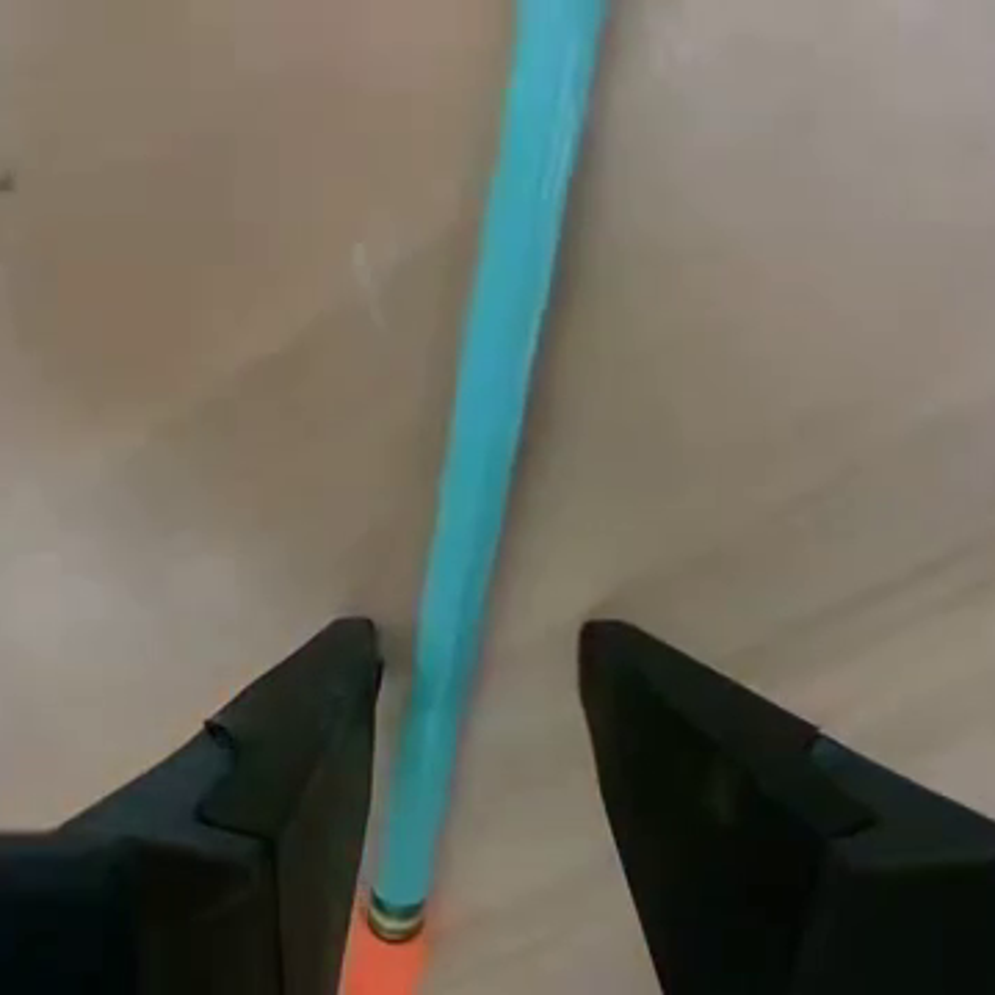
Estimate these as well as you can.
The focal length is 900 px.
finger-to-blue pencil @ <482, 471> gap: 25 millimeters.
